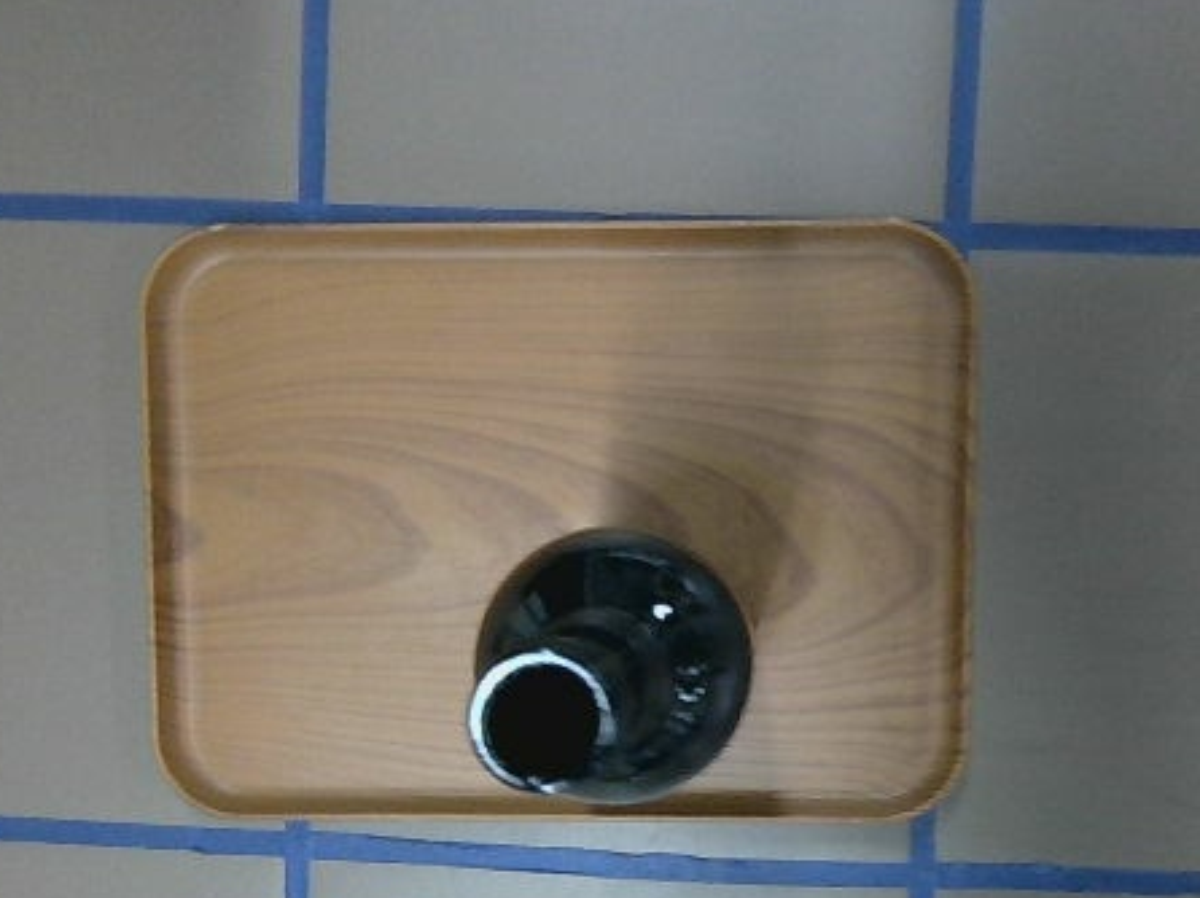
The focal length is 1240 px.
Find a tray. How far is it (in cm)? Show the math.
Position in the image: (391, 407)
Edge pixels: (152, 520), (967, 520)
Span in the image = 967 - 152 = 815 px
Physical span ≈ 31.1 cm
Distance from the camera = focal length * physical span / span in the image = 1240 * 31.1 / 815 = 47.3 cm
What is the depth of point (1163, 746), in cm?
47.6
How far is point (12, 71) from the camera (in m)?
0.470
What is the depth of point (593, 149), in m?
0.465
